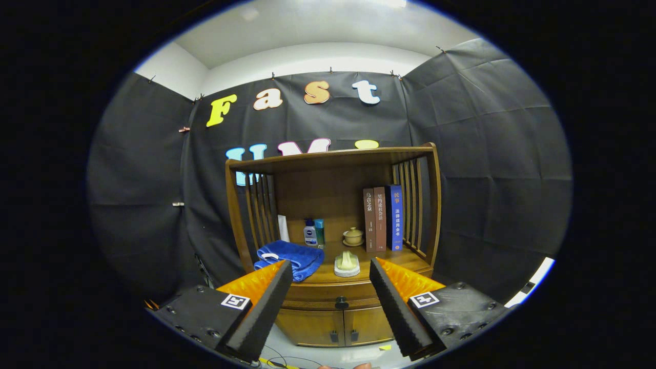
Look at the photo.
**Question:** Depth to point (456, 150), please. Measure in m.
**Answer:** 0.770

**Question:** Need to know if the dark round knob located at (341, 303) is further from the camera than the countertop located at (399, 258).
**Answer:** No.

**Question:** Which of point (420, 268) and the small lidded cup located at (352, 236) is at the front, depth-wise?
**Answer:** point (420, 268)

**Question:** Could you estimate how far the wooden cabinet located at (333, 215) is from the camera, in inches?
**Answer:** 28.8

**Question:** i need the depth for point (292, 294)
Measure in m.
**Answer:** 0.390

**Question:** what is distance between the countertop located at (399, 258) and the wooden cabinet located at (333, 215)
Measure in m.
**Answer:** 0.353

